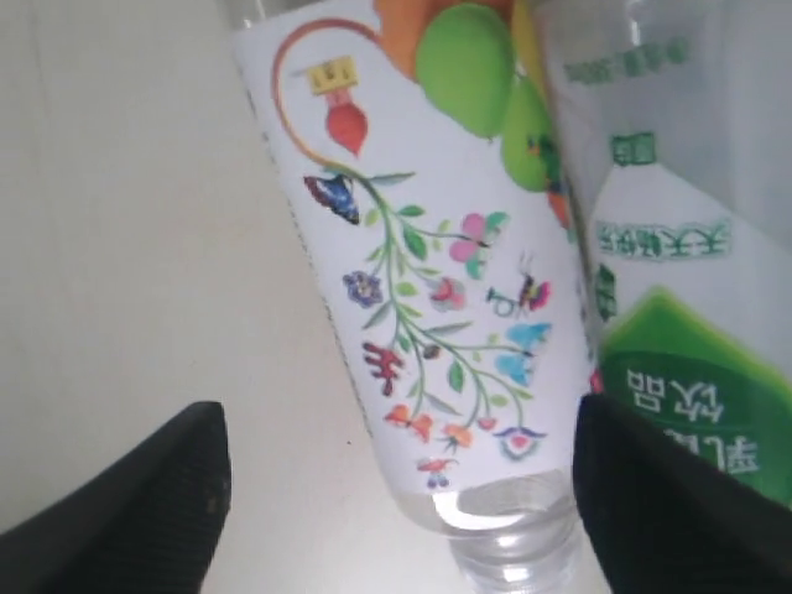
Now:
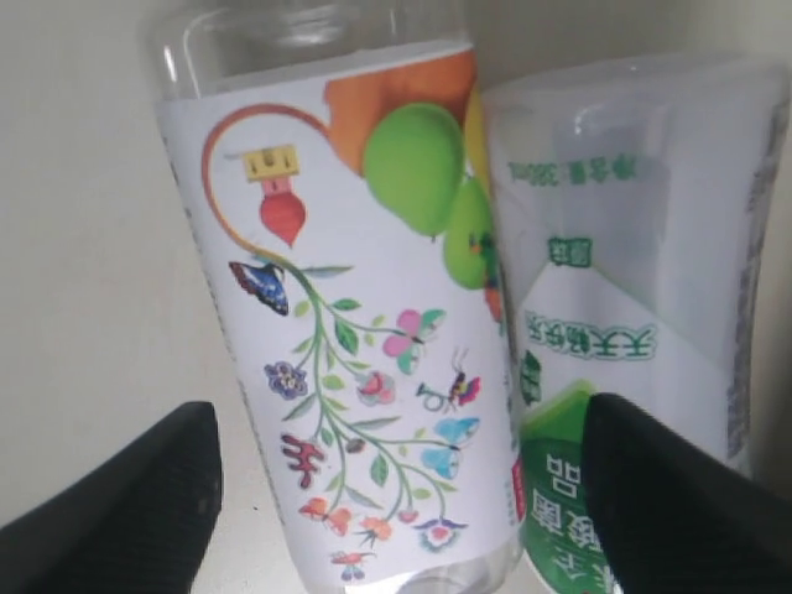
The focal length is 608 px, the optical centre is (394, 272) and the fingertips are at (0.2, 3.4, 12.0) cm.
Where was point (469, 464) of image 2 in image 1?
[544, 371]
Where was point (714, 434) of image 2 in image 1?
out of view
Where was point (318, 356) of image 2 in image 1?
[390, 263]
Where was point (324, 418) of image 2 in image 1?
[400, 325]
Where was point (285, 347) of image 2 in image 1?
[359, 256]
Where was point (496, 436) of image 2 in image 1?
[571, 343]
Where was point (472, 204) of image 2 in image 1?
[527, 106]
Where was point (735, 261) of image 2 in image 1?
out of view
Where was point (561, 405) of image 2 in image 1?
[638, 315]
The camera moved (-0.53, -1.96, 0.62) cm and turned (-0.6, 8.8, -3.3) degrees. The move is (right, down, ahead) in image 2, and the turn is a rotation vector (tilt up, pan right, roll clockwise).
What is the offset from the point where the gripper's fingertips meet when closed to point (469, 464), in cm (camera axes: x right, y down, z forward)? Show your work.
Match in image 1: (544, 371)
Lens distortion: small
With the camera's turn undone = (544, 371) rotated by (0.6, -8.8, 3.3) degrees = (442, 368)
Parallax in y = 368 - 464 = -96 px
Pixels from centre = 368 - 272 = 96 px
Depth = (focal length * move down - pixels from centre * move ahead) / parallax = (608 * (-1.96) - 96 * 0.62) / (-96) = (-1191.68 - 59.52) / (-96) = -1251.2 / (-96) = 13.0 cm
Right of the camera = (x - centre x) * depth / focal length = (469 - 394) * 13.0 / 608 = 1.6 cm
Down from the camera = (y - centre y) * depth / focal length = (464 - 272) * 13.0 / 608 = 4.1 cm
From the fingertips = (right, down, depth) - fingertips = (1.6, 4.1, 13.0) - (0.2, 3.4, 12.0) = (1.4, 0.7, 1.0) cm
Would the fingertips close on that exact spot? maybe
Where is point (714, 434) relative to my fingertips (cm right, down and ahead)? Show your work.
Match in image 1: out of view, so can't triangulate
Depth ~ 13.7 cm
Right of the camera = (x - centre x) * depth / focal length = (714 - 394) * 13.7 / 608 = 7.2 cm
Down from the camera = (y - centre y) * depth / focal length = (434 - 272) * 13.7 / 608 = 3.7 cm
From the fingertips = (right, down, depth) - fingertips = (7.2, 3.7, 13.7) - (0.2, 3.4, 12.0) = (7.0, 0.3, 1.7) cm
Would the fingertips close on that exact spot? no
